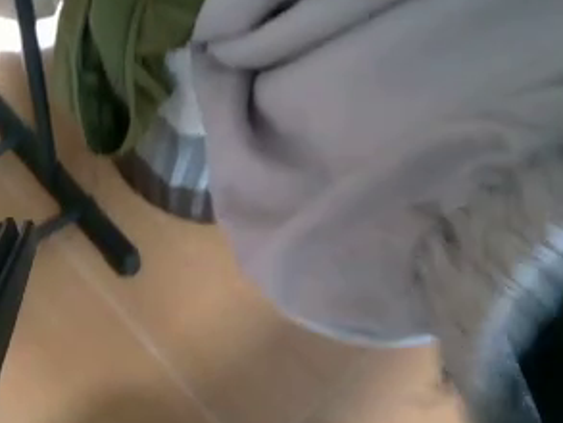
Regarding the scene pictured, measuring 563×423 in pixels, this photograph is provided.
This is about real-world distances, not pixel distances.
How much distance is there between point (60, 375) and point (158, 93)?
1.390 feet

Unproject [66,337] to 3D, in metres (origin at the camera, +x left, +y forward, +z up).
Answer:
(0.291, 0.807, -0.170)

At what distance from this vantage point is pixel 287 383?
867 millimetres

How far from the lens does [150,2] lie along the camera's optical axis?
500 mm

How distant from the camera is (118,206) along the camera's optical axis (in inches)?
36.29

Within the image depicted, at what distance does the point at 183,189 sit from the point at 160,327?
0.198 meters

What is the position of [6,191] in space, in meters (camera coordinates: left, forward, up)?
(0.404, 0.884, 0.031)

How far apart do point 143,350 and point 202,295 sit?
0.393 feet

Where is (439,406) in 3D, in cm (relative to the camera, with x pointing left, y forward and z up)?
(-22.7, 91.5, -28.4)

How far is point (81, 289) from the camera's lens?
2.755ft

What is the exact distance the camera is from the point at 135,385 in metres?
0.806

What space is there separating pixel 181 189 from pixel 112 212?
151 millimetres

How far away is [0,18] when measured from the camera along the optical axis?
0.964 metres

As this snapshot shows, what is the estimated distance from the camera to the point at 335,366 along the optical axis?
2.951 feet

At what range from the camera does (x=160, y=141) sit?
71.1cm

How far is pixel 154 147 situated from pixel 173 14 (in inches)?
9.64

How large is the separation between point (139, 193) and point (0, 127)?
0.231 m

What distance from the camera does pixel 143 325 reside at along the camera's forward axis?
0.847 metres
